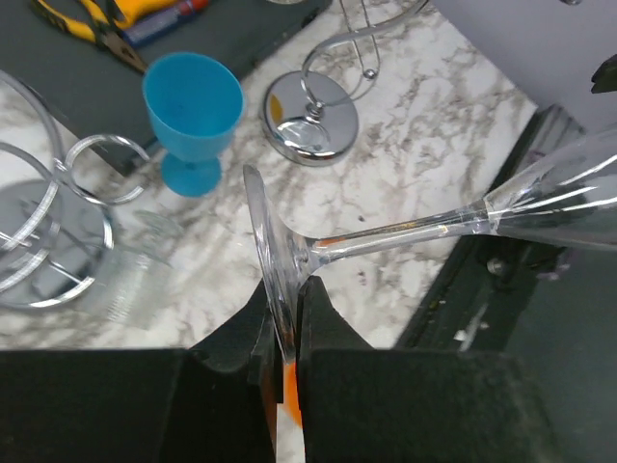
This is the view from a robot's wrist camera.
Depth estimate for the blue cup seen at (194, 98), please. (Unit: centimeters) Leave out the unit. 38.2
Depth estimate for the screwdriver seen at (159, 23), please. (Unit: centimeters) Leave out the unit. 45.5
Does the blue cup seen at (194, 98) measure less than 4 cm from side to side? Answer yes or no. No.
